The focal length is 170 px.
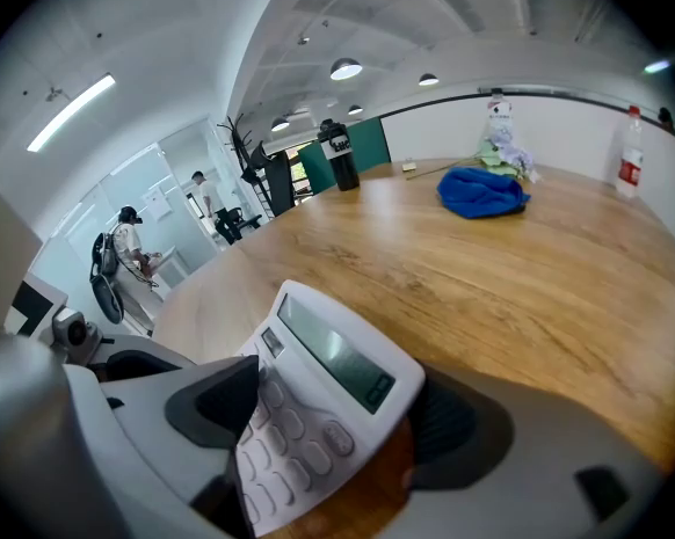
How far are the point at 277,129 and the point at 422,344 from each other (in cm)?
561.3

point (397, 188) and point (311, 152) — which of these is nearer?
point (397, 188)

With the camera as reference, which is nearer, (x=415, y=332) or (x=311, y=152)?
(x=415, y=332)

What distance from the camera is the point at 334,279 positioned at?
195 mm

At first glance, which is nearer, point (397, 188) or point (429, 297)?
point (429, 297)

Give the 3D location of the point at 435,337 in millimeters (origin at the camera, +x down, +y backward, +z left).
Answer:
(48, -109, -69)

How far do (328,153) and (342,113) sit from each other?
6.37 metres

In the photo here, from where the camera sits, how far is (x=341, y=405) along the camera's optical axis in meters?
0.07

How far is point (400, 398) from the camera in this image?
0.07 metres

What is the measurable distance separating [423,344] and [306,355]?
79 millimetres

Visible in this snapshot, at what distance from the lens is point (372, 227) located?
0.863ft

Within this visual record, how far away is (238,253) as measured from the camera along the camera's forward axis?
0.39 m

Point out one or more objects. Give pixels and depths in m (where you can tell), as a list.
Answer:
- clear bottle (633, 133)
- calculator (332, 384): 0.077 m

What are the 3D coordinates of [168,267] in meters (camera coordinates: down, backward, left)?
(-0.055, -2.145, 2.725)

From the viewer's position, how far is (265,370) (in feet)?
0.36

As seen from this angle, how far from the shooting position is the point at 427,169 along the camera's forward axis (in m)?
0.46

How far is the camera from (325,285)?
0.19 metres

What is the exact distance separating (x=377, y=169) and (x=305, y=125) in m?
5.54
